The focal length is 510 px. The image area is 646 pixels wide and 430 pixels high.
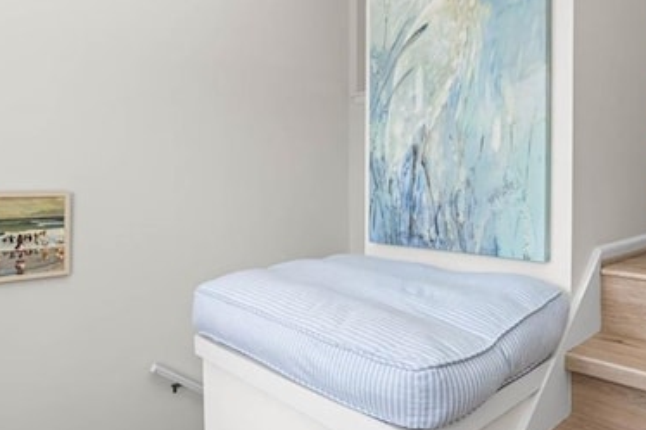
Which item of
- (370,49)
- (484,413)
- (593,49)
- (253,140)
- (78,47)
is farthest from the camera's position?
(253,140)

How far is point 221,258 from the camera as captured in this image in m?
2.53

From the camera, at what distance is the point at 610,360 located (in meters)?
1.15

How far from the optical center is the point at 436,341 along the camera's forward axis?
92 centimetres

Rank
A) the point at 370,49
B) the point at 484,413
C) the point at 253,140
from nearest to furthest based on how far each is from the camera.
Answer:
the point at 484,413
the point at 370,49
the point at 253,140

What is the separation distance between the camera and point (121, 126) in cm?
221

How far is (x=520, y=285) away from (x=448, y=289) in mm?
179

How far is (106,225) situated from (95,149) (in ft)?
1.01

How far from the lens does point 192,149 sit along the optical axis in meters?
2.40

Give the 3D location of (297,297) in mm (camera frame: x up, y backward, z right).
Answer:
(-188, -1198, -50)

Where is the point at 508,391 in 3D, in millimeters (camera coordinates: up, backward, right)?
(-377, -1064, 402)

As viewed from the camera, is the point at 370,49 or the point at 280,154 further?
the point at 280,154

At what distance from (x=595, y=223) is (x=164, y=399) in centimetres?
198

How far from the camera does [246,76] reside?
8.35ft

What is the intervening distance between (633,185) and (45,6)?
217 centimetres

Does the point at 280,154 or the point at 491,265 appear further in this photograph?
the point at 280,154

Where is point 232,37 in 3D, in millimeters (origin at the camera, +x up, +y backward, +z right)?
(861, -2486, -422)

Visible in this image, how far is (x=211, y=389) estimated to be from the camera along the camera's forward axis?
57.7 inches

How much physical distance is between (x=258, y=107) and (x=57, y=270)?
112 cm

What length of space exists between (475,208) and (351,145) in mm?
1642

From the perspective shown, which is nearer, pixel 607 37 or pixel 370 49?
pixel 607 37

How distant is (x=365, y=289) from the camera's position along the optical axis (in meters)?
1.27

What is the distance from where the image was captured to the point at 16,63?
1.96 meters
